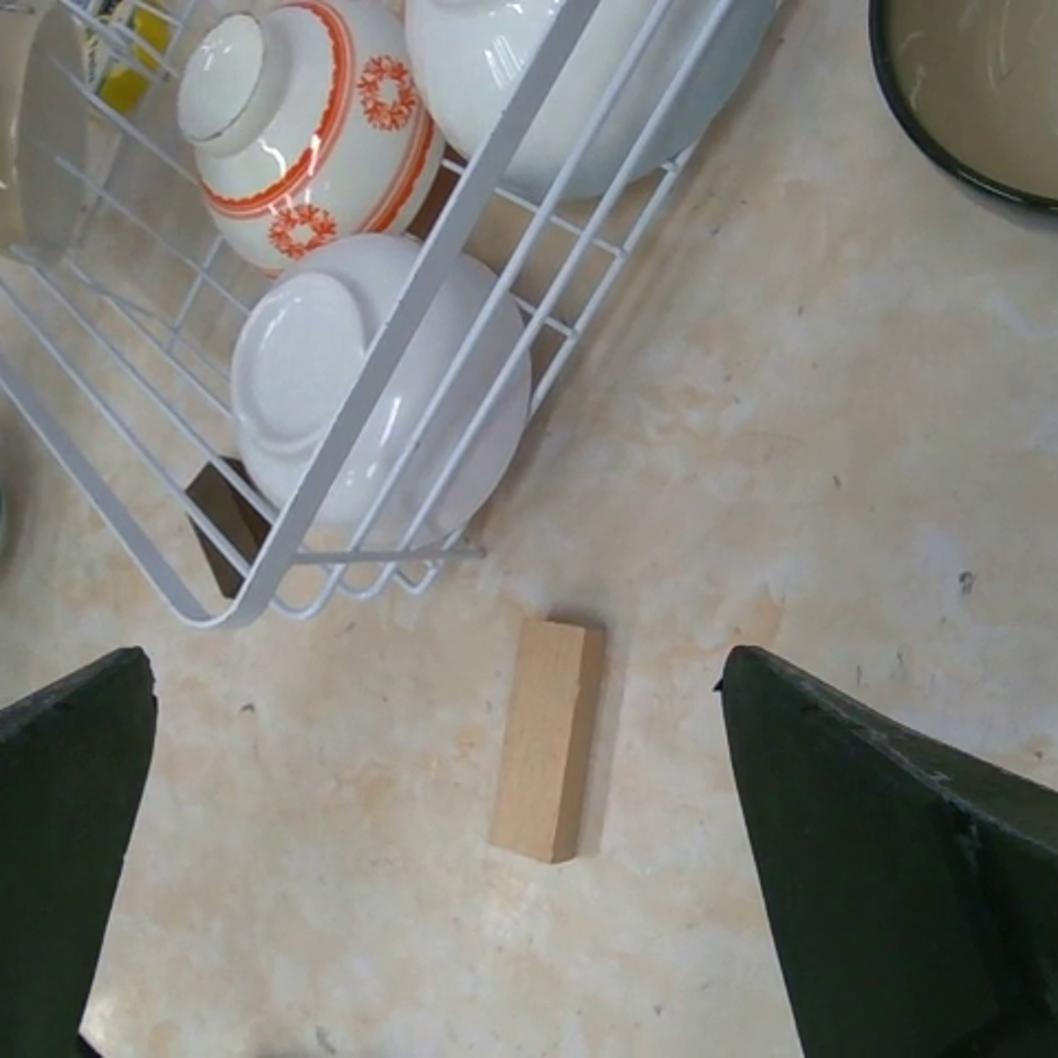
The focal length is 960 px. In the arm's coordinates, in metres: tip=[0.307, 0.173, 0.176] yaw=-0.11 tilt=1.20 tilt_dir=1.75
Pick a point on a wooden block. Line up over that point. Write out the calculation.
Wooden block: pixel (563, 651)
Where the gripper would land: (779, 711)
Error right in the picture ≈ -0.063 m
Error up in the picture ≈ 0.020 m
Picture right, in the arm's axes = (cos(yaw), sin(yaw)) = (cos(-0.11), sin(-0.11)) = (0.994, -0.110)
Picture up, in the arm's axes = (-sin(yaw), cos(yaw)) = (0.110, 0.994)
Move = error right × picture right + error up × picture up = -0.063 × (0.994, -0.110) + 0.020 × (0.110, 0.994) = (-0.060, 0.027) m
New position = tip + move = (0.307, 0.173) + (-0.060, 0.027) = (0.247, 0.200) m
Length of the move = √((-0.060)² + 0.027²) = 0.066 m
Lined up before moving (within 0.02 m)? 0.066 ≥ 0.02, so no
